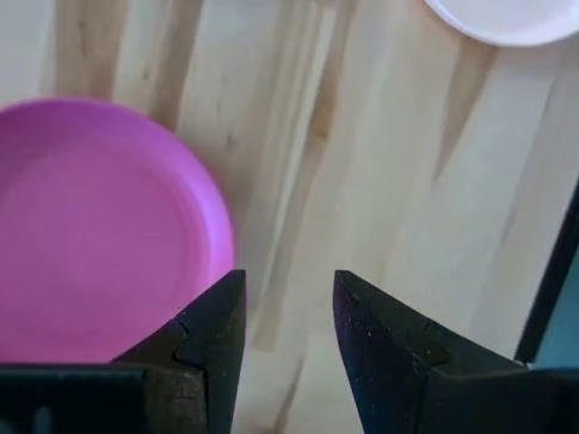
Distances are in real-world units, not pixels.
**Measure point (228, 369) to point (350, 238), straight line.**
23.4 centimetres

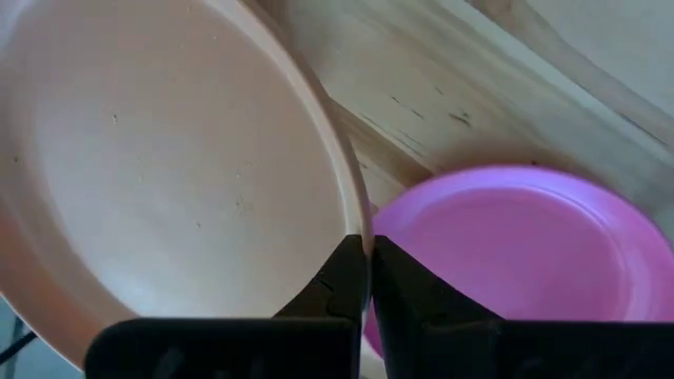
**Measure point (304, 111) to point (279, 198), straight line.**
3.3 centimetres

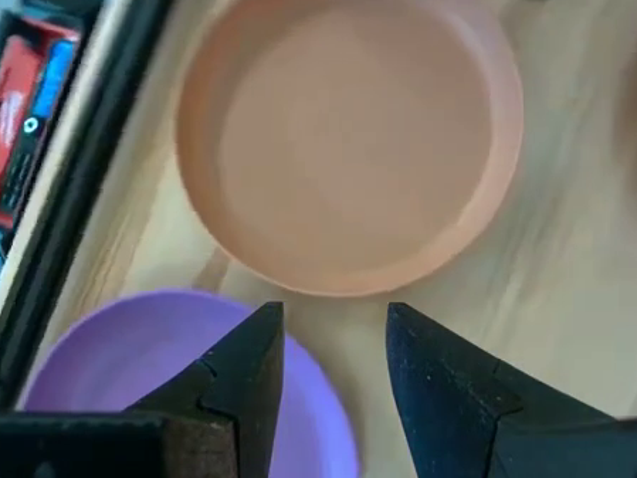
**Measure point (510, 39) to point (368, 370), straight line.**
19.9 centimetres

